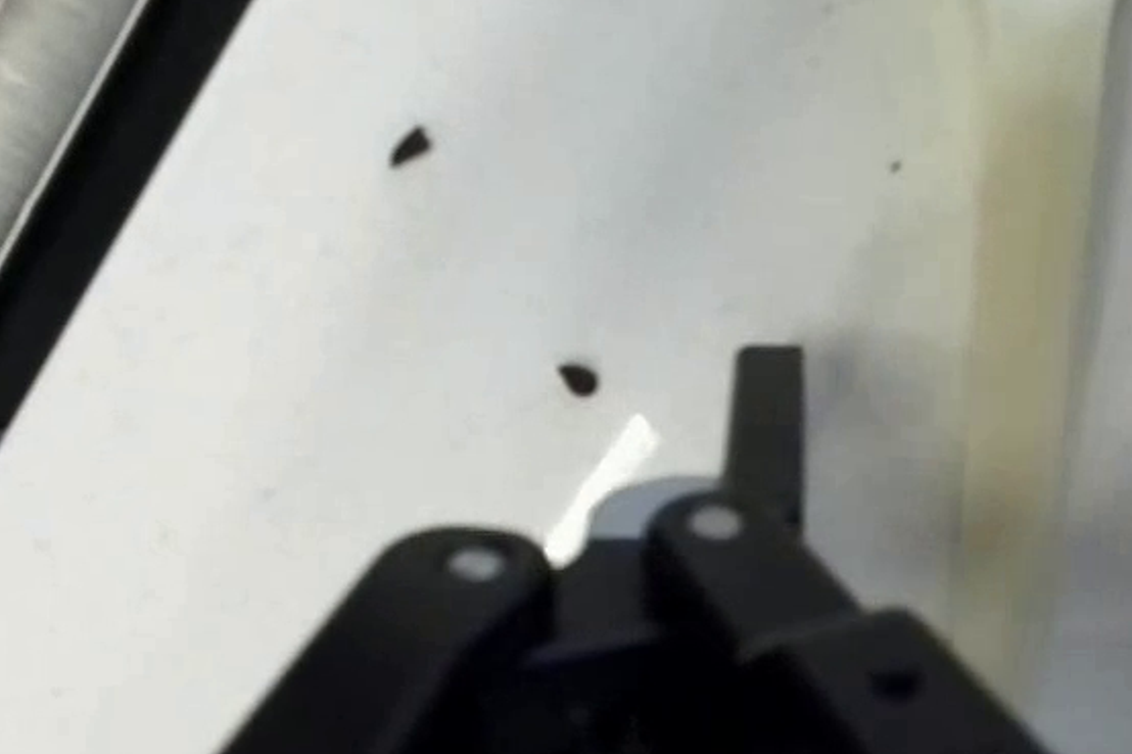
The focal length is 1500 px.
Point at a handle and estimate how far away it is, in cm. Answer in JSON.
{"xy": [1045, 60], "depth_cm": 16.3}
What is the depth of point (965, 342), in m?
0.173
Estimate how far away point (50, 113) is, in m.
0.218
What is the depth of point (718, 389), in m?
0.174
